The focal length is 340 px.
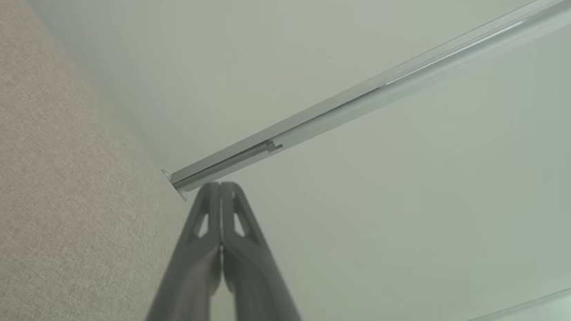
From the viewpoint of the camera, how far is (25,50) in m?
0.27

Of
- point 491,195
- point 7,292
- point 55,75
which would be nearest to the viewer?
point 7,292

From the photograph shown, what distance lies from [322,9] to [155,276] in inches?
20.97

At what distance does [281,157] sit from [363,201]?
0.23 m

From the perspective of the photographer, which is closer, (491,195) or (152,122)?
(152,122)

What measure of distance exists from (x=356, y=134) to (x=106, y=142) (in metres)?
0.52

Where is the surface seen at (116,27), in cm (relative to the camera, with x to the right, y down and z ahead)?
(-28.9, -23.1, 54.4)

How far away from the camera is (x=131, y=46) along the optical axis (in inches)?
22.37

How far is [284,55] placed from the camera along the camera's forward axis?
655 mm

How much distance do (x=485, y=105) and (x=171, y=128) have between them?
0.62 metres

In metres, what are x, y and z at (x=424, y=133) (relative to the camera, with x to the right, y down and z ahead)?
(0.278, -0.055, 0.742)

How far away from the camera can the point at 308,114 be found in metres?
0.70

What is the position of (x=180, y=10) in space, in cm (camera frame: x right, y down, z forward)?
(-17.9, -25.9, 55.9)

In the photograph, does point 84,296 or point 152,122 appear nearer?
point 84,296

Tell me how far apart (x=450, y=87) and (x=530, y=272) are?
2.129 ft

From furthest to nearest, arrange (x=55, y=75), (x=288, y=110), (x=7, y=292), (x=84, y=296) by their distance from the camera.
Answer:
(x=288, y=110)
(x=55, y=75)
(x=84, y=296)
(x=7, y=292)

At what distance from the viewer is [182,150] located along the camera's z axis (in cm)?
71.5

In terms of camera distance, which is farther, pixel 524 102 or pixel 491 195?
pixel 491 195

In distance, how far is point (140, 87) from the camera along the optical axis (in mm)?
612

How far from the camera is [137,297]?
260 mm

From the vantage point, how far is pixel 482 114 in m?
0.74

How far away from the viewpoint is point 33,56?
27.4cm

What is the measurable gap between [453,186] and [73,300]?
802 mm
